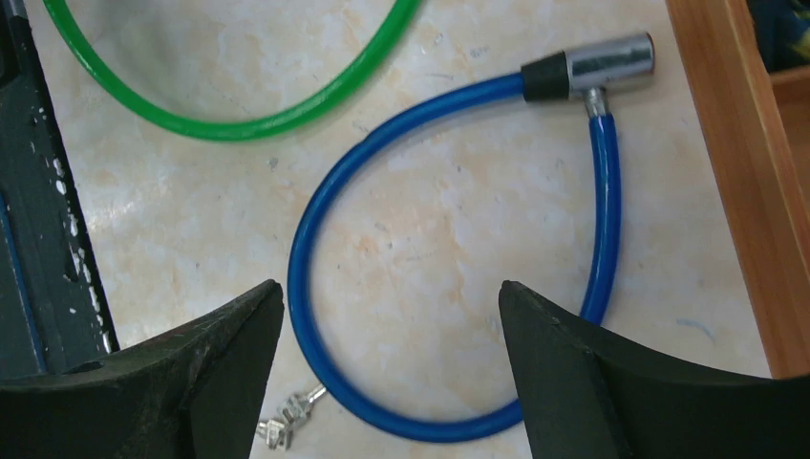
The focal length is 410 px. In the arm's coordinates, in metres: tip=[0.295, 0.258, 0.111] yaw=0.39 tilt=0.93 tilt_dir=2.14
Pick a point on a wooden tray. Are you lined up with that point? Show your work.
Wooden tray: at (752, 104)
Spot straight below the gripper: (434, 274)
Offset right in the picture ≈ 0.137 m
Offset up in the picture ≈ 0.072 m
Picture right, in the arm's axes = (cos(yaw), sin(yaw)) = (cos(0.39), sin(0.39)) = (0.925, 0.380)
Picture up, in the arm's axes = (-sin(yaw), cos(yaw)) = (-0.380, 0.925)
Move = offset right * picture right + offset up * picture up = 0.137 * (0.925, 0.380) + 0.072 * (-0.380, 0.925) = (0.099, 0.119) m
Goal = tip + move = (0.295, 0.258) + (0.099, 0.119) = (0.394, 0.377) m
Distance to move = sqrt(0.099^2 + 0.119^2) = 0.155 m
Lined up (within 0.02 m)? 0.155 >= 0.02, so no
